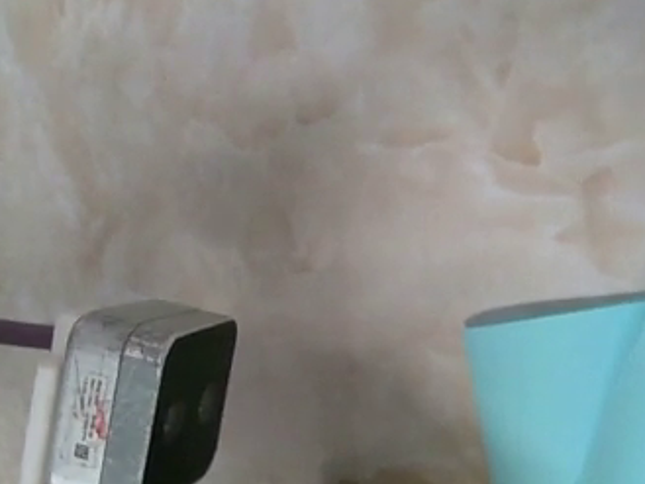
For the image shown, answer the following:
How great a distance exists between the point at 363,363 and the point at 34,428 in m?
0.088

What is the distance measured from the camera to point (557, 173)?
0.167 meters

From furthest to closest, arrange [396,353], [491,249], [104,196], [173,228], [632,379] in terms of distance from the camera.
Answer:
[104,196], [173,228], [396,353], [491,249], [632,379]

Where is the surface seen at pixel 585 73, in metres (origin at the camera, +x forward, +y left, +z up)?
(0.161, -0.056, 0.036)

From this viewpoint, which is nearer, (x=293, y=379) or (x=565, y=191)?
(x=565, y=191)

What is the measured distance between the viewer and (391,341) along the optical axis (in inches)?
8.31

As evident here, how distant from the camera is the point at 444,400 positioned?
19.8 cm

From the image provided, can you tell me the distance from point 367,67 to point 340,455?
0.114m

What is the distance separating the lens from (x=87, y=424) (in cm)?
17.3

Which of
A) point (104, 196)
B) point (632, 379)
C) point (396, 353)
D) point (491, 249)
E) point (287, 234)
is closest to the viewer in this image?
point (632, 379)

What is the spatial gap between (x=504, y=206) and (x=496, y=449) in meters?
0.060

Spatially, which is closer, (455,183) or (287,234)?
(455,183)

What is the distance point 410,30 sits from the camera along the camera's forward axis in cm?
19.7

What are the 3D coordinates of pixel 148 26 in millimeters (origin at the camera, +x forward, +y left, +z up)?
(297, 64, 80)

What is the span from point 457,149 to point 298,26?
0.071 meters

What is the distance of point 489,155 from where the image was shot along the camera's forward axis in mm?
182

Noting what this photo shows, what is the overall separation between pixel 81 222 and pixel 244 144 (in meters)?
0.130

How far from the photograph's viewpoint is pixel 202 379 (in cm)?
19.0

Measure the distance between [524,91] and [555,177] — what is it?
0.070 ft

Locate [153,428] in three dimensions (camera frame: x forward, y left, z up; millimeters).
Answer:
(170, 36, -41)

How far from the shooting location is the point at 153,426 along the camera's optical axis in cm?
17.0

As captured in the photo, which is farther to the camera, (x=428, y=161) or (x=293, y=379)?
(x=293, y=379)

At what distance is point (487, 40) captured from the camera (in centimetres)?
17.9
